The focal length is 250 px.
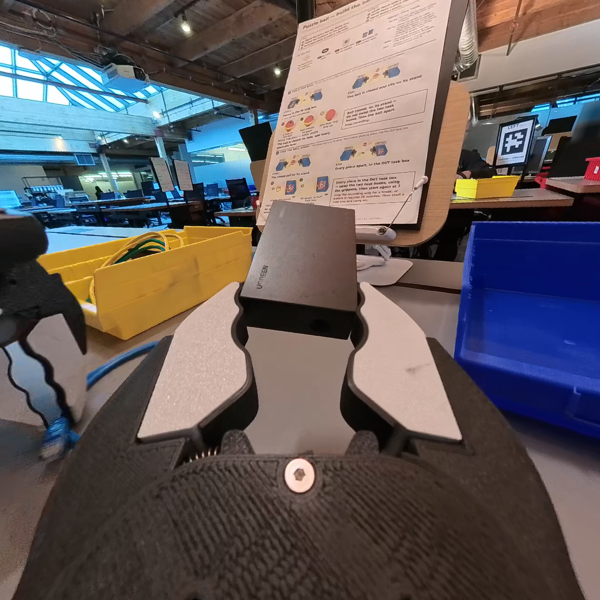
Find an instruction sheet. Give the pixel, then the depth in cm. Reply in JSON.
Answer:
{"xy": [360, 107], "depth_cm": 41.4}

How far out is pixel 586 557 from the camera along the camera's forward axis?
0.122 meters

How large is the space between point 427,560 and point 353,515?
12 mm

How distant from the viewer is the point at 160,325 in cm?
37.1

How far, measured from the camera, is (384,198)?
1.249 feet

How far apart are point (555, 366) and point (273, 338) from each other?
0.935 feet

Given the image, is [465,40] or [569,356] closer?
[569,356]

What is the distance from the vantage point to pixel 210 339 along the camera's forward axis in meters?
0.089

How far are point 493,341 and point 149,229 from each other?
1275 millimetres

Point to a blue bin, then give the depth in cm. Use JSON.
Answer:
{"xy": [532, 311], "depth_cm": 32.4}

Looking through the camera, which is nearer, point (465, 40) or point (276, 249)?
point (276, 249)

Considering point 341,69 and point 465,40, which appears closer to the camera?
point 341,69

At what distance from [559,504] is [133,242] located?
602mm

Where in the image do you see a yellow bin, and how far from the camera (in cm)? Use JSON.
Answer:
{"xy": [156, 282], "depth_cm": 35.1}

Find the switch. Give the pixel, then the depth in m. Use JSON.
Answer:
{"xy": [303, 259], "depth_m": 0.129}

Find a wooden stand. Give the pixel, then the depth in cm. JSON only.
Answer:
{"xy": [452, 182], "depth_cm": 34.3}

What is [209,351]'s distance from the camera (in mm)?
84

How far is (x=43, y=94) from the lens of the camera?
4792 mm

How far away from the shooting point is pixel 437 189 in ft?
1.147

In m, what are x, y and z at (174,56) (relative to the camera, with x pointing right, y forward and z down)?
(-2.267, 4.548, -4.401)

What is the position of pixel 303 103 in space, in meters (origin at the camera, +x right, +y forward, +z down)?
(0.007, 0.474, -0.370)

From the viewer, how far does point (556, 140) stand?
317.8 cm
